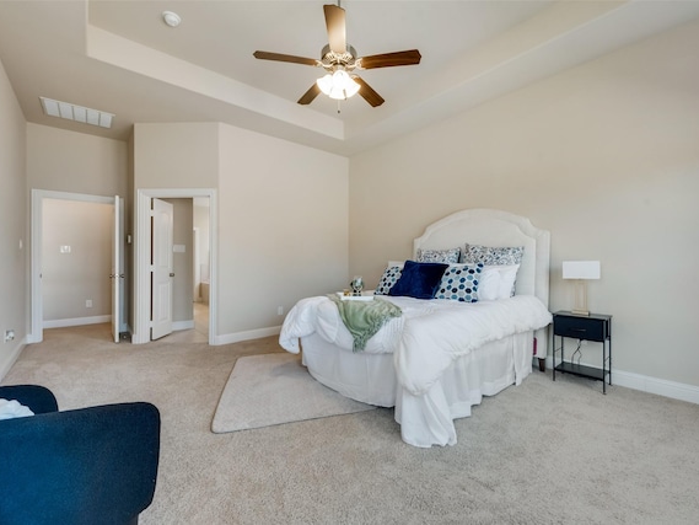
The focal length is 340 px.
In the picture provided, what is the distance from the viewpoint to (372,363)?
2538 millimetres

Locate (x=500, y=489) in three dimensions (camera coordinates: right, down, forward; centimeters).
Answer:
(74, 111, 162)

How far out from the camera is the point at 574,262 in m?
2.87

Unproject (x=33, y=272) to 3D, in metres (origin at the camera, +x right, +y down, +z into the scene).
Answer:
(-4.21, 0.13, 4.65)

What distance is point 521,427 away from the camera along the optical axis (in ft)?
7.23

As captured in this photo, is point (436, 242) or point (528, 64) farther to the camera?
point (436, 242)

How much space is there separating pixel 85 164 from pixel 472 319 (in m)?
5.66

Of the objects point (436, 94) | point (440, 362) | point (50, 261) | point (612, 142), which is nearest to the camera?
point (440, 362)

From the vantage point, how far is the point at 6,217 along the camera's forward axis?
11.5 ft

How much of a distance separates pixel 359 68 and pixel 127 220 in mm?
4251

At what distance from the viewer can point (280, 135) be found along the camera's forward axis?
4891mm

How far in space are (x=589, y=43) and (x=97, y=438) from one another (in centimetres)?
403

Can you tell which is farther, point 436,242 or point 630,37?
point 436,242

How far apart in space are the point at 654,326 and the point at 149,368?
4.68 m

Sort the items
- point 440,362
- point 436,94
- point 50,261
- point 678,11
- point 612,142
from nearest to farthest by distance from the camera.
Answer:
point 440,362 < point 678,11 < point 612,142 < point 436,94 < point 50,261

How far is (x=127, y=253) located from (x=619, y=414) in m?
6.23

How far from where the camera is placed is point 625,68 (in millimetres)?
2802

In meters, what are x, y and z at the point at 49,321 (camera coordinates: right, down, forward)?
(-4.91, 0.97, 5.71)

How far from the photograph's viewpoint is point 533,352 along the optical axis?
3286mm

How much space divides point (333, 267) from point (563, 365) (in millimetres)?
3615

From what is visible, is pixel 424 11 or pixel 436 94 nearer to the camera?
pixel 424 11

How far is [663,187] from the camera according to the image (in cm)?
263

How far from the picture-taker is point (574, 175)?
3142 mm
